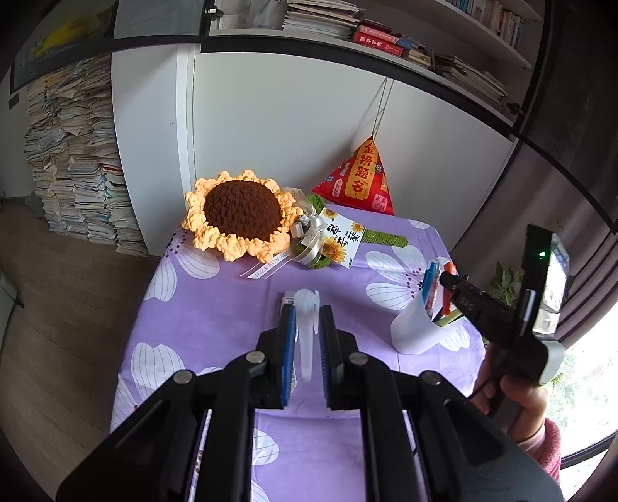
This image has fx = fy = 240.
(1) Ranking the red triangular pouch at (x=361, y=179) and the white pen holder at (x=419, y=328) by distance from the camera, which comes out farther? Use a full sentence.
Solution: Between the red triangular pouch at (x=361, y=179) and the white pen holder at (x=419, y=328), the greater distance from the camera belongs to the red triangular pouch.
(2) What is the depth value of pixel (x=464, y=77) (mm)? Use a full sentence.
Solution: From the lens, pixel (x=464, y=77) is about 507 millimeters away.
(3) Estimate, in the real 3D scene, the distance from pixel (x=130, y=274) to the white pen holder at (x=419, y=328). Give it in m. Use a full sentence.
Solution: Measured in 3D, the distance from pixel (x=130, y=274) to the white pen holder at (x=419, y=328) is 1.105 meters.
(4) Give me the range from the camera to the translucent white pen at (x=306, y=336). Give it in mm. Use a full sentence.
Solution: The range from the camera to the translucent white pen at (x=306, y=336) is 130 millimeters.
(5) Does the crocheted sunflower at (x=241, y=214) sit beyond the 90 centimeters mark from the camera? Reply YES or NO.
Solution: NO.
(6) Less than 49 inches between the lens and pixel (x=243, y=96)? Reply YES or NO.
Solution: YES.
